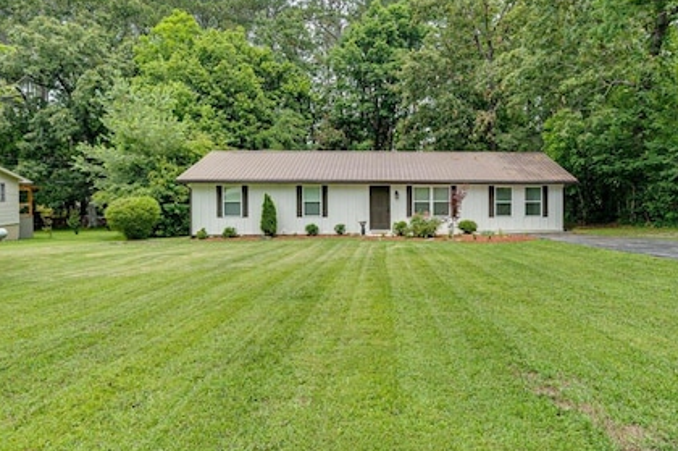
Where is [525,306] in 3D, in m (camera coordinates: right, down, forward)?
(2.20, 0.94, 5.07)

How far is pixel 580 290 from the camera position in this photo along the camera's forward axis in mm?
5682

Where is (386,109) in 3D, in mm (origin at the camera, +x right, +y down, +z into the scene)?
(2967, -7031, 26289)

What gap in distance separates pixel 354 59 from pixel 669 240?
1919 centimetres

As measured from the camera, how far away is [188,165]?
1902 centimetres

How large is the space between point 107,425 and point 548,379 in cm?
283

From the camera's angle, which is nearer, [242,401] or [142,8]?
[242,401]

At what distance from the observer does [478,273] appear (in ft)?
23.9

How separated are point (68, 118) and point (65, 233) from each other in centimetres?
589

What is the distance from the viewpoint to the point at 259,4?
32688 mm

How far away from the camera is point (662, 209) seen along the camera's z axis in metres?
14.7

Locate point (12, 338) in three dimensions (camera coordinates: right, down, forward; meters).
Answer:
(-3.04, 1.04, 4.81)

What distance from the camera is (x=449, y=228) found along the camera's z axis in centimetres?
1542

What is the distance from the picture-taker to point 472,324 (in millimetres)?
4501

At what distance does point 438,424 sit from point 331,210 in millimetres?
13955

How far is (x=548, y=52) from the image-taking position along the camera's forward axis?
51.1 ft

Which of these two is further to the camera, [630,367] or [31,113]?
[31,113]

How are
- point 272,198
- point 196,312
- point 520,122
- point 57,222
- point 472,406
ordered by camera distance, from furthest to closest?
1. point 57,222
2. point 520,122
3. point 272,198
4. point 196,312
5. point 472,406

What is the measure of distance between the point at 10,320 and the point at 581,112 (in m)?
18.2

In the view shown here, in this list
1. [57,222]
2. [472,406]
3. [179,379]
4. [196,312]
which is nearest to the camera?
[472,406]

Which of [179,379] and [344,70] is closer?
[179,379]

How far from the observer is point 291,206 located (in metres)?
16.6

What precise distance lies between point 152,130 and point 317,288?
13.8m
